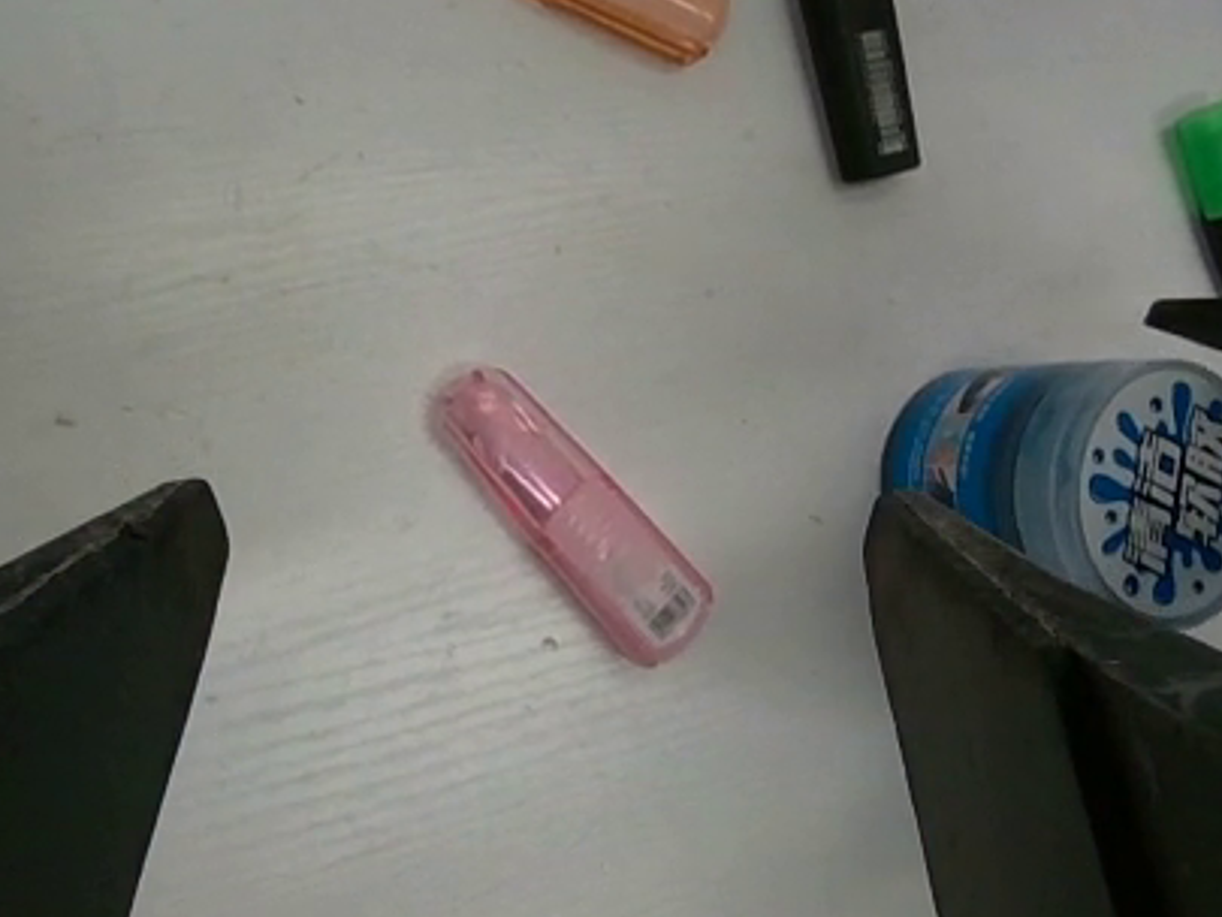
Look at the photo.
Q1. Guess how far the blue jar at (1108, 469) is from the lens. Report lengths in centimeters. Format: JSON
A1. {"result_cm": 27}

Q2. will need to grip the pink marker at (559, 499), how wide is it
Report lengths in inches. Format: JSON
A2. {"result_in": 1}

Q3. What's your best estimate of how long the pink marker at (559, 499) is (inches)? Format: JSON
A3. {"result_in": 3}

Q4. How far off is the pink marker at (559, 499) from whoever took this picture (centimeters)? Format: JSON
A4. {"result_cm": 28}

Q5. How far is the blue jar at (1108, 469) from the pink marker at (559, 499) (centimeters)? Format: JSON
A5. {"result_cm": 13}

